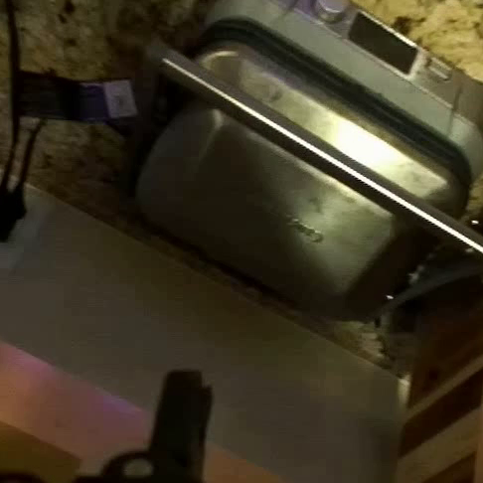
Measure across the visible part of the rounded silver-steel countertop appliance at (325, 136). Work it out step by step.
Real size ≈ 27.4 cm
Edges: (243, 273), (391, 30)
Size in the image = √((391 - 243)² + (273 - 30)²) = 285 px
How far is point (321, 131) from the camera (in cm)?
63.3
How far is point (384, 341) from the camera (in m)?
0.917
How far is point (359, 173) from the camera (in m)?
0.594
